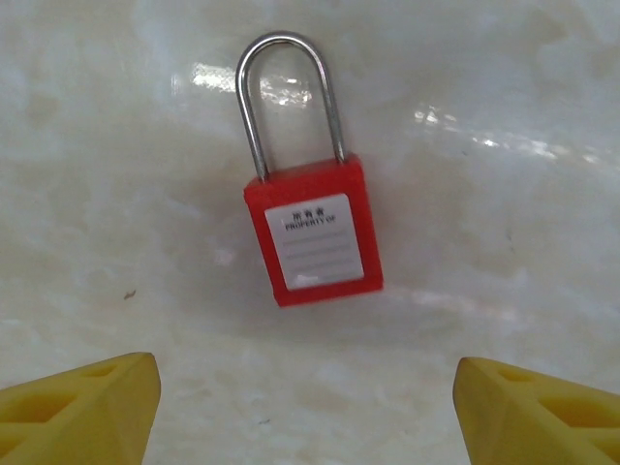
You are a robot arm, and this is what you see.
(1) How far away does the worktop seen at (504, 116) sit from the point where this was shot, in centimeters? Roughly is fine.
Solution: 12 centimeters
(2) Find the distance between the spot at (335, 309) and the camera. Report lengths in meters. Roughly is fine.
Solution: 0.16 meters
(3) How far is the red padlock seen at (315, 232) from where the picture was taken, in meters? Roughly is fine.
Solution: 0.12 meters
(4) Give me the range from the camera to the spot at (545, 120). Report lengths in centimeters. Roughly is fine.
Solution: 12 centimeters
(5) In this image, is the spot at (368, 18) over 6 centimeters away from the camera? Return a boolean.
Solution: true
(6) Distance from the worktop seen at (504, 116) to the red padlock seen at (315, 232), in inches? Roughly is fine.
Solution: 3 inches
